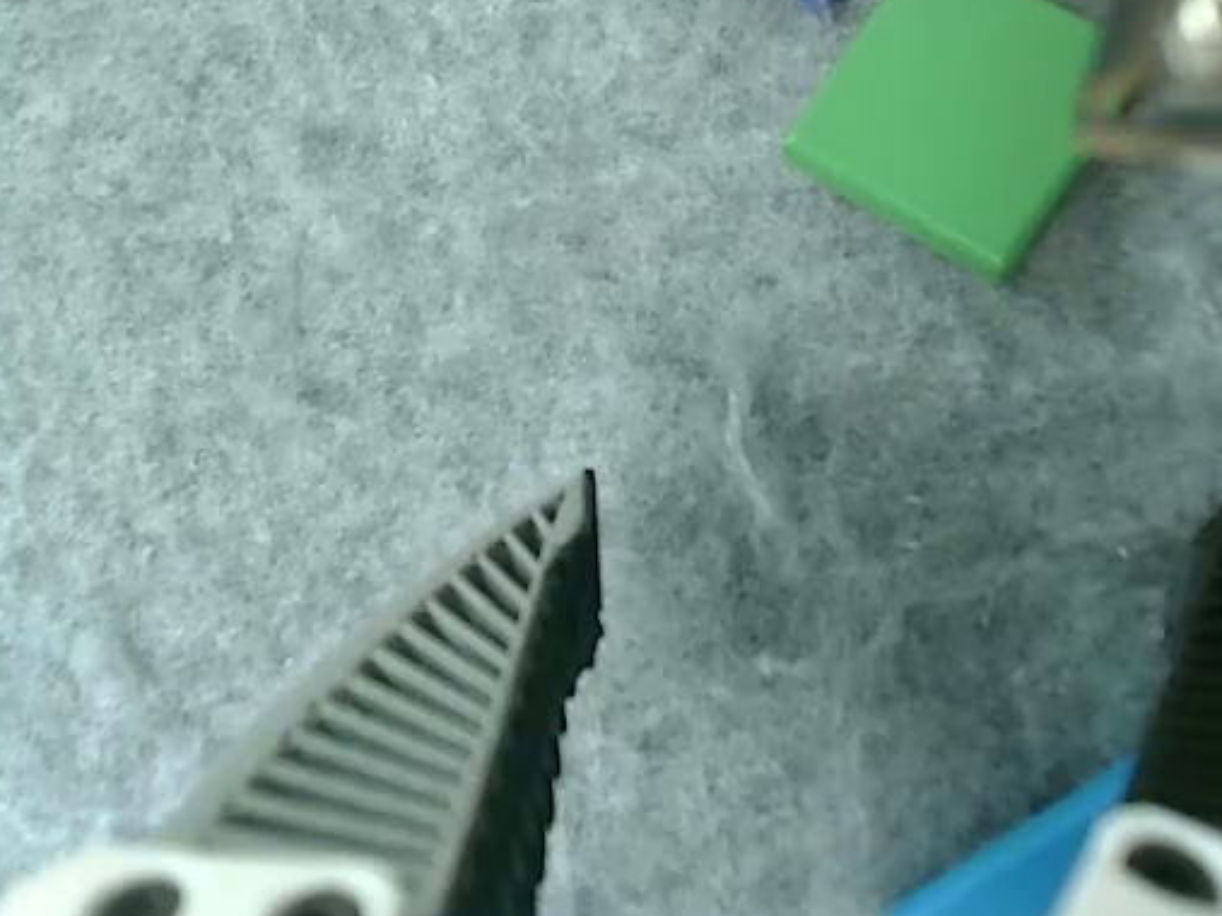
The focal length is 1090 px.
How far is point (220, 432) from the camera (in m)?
0.174
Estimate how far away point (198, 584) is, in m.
0.170
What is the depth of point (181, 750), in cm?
16.5
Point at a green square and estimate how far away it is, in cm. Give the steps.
Position in the image: (938, 121)
Opposite edges: (853, 42), (1073, 171)
Apparent size = sqrt((1073 - 853)^2 + (171 - 42)^2) = 255 px
Real size: about 3.4 cm
Depth = focal length * real size / apparent size = 1090 * 3.4 / 255 = 14.5 cm
